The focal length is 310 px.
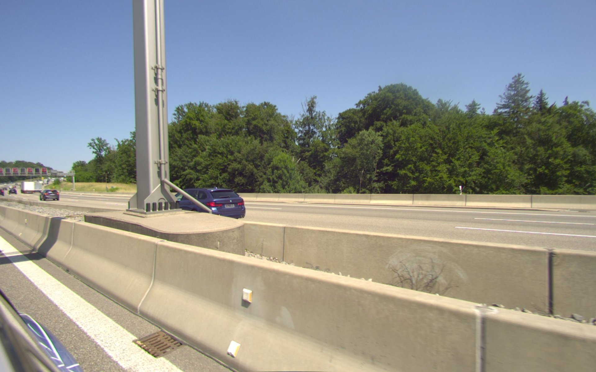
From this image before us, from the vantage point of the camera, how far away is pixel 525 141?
1963 inches

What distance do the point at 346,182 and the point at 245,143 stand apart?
2787cm

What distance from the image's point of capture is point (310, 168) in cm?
7816

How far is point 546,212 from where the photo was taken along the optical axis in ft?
51.7

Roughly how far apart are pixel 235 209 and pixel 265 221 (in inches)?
52.1

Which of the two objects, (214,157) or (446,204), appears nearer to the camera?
(446,204)

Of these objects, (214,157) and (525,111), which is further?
(214,157)

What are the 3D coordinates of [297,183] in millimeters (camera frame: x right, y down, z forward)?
(815, -253, 65591)

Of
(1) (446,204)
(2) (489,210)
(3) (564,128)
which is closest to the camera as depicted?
(2) (489,210)

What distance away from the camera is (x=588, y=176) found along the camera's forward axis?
45.3 m

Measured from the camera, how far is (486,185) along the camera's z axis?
47016 millimetres

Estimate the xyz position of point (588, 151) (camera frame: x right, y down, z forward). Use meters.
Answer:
(39.05, -4.30, 40.95)

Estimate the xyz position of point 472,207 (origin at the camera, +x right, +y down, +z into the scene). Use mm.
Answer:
(11435, 1405, 19787)

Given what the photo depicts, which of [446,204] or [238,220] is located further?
[446,204]

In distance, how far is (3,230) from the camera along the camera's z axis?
11.6 meters

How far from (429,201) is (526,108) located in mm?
43728

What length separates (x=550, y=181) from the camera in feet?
139

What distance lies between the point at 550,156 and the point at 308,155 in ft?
156

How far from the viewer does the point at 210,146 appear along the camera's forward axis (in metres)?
69.5

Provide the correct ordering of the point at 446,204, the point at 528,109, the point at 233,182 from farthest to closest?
the point at 233,182 > the point at 528,109 > the point at 446,204

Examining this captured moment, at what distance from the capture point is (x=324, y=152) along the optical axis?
7588cm

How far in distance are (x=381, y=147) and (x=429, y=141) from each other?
30.6ft

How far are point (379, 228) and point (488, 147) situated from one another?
44.7m
